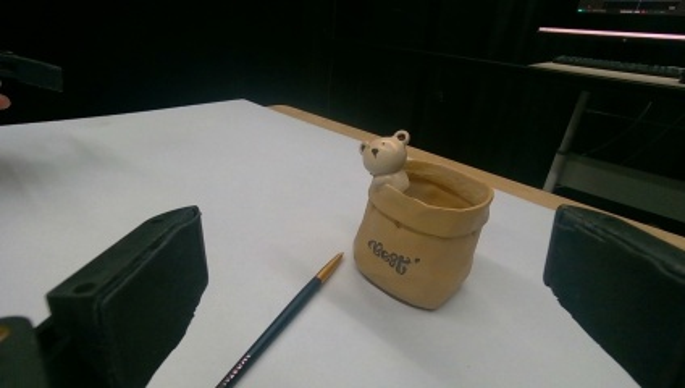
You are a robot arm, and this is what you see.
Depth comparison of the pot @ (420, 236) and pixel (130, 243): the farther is the pot @ (420, 236).
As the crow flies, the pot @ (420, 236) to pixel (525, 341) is 9.5 cm.
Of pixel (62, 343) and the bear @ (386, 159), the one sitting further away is the bear @ (386, 159).
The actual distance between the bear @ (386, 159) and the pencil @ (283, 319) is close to 11.5 cm.
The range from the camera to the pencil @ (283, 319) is 21.0 cm.
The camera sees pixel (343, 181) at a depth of 40.6 cm.
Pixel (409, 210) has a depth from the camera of 20.8 cm.
